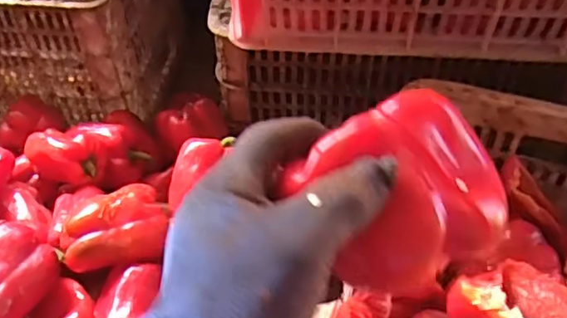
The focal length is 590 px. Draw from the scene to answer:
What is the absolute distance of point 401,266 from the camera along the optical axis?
0.952 ft

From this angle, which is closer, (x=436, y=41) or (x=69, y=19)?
(x=436, y=41)

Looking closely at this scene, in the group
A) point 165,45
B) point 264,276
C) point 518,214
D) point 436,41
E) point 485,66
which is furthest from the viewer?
point 165,45

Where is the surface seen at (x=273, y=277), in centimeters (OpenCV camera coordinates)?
(-0.4, 4.6, 22.6)

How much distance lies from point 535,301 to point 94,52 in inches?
24.61

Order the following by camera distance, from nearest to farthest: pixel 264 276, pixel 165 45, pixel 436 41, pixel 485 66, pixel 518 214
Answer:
pixel 264 276
pixel 518 214
pixel 436 41
pixel 485 66
pixel 165 45

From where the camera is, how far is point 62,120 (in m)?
0.904

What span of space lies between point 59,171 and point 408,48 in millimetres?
436

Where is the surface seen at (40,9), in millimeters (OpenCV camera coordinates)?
(-326, -201, 779)

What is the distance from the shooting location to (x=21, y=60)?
2.814 feet

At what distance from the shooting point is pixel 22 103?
821mm

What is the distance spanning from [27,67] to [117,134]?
0.712 feet

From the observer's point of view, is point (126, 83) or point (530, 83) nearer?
point (530, 83)

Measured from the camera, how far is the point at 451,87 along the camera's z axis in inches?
24.46

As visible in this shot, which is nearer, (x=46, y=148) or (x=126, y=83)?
(x=46, y=148)

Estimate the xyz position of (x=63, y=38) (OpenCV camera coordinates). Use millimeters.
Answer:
(-309, -169, 817)

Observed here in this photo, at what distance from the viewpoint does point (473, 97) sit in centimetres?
62.1

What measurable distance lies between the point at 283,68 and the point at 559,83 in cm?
32.9

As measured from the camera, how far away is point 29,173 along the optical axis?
75.9 centimetres

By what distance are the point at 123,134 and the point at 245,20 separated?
237 mm

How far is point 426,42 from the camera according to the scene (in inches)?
26.37

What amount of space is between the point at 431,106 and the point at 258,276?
12.6cm

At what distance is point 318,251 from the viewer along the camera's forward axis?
239 mm
